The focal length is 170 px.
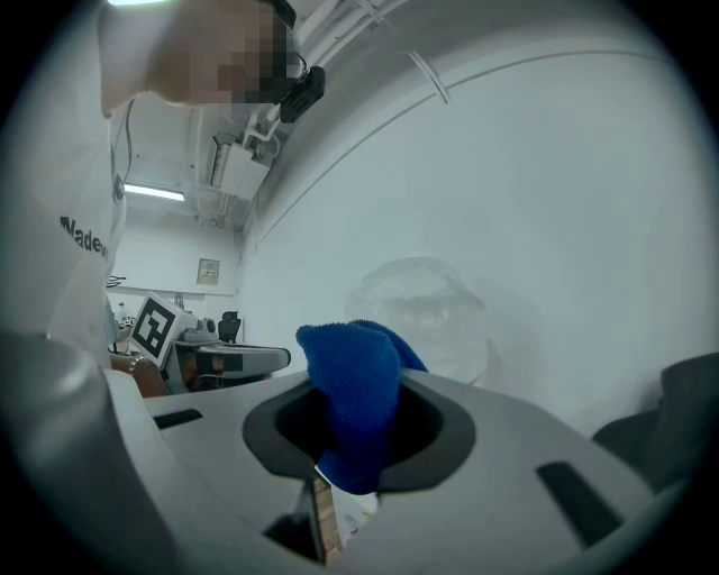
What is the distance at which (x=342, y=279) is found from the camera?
28.35 inches

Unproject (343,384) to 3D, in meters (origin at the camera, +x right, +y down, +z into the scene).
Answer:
(-0.007, 0.045, 0.069)

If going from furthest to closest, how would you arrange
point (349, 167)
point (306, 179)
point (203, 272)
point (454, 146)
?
point (203, 272) → point (306, 179) → point (349, 167) → point (454, 146)

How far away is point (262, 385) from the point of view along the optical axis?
70 millimetres

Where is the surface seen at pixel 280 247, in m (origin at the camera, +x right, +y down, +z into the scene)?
(-0.657, -0.301, 1.314)

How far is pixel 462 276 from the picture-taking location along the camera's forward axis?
0.392 m

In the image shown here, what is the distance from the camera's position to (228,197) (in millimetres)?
2147

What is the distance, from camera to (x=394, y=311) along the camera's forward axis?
0.240 m

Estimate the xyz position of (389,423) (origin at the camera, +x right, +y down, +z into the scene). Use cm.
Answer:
(1.4, 6.7, 6.7)

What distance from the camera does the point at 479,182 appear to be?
36.2 centimetres

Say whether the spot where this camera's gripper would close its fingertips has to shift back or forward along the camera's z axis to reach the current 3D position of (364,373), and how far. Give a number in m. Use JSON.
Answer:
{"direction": "back", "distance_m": 0.037}

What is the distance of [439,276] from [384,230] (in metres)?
0.380

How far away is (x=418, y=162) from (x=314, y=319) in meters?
0.832

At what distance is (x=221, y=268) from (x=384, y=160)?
147.80 inches

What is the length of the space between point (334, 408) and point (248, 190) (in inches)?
101.54

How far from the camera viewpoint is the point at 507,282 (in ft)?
1.039

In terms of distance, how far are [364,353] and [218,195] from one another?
11.185 feet

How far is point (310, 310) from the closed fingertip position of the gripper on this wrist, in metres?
0.828

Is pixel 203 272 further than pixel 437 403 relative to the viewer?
Yes

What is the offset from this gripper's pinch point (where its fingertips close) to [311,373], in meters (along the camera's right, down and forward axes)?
(-0.016, -0.010, -0.032)

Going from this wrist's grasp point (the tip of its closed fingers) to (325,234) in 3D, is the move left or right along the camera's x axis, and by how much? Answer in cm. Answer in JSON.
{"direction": "left", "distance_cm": 17.1}

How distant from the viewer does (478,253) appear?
1.207ft

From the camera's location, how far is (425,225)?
1.548ft

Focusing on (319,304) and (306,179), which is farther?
(306,179)

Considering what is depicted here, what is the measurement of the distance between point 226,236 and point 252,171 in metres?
2.172

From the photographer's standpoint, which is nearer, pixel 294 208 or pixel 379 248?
pixel 379 248

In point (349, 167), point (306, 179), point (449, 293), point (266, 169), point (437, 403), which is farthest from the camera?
point (266, 169)
